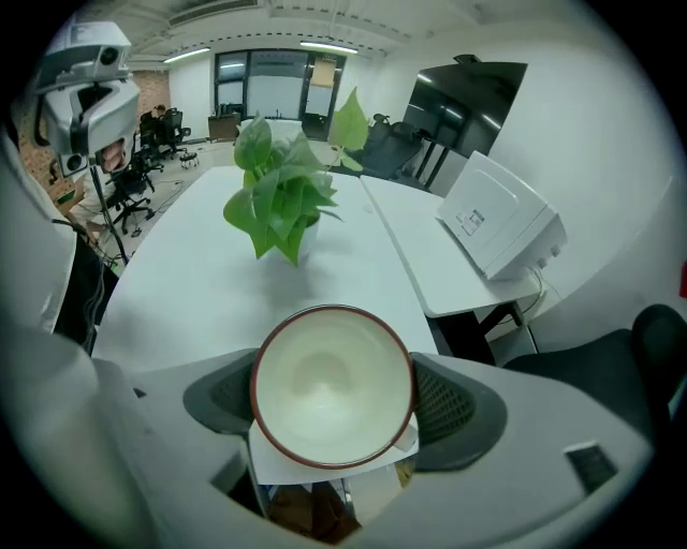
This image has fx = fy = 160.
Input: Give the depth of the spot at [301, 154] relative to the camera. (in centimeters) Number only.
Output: 13.6
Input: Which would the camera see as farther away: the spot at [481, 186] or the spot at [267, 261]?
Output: spot at [481, 186]
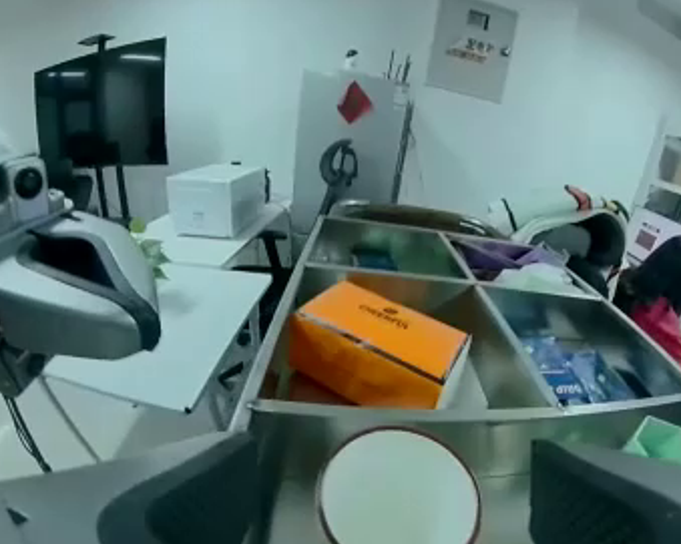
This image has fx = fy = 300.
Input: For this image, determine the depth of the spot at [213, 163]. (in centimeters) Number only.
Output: 211.0
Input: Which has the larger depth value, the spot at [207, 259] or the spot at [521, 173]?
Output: spot at [521, 173]
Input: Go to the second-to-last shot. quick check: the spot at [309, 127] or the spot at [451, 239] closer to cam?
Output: spot at [451, 239]
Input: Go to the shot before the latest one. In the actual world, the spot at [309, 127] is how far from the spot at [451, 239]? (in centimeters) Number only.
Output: 517.8
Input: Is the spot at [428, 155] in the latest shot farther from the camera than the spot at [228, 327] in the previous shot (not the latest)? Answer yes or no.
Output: Yes.
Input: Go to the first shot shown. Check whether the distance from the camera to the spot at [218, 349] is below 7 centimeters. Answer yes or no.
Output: No.
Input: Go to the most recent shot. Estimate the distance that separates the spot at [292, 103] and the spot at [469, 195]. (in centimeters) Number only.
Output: 129.1
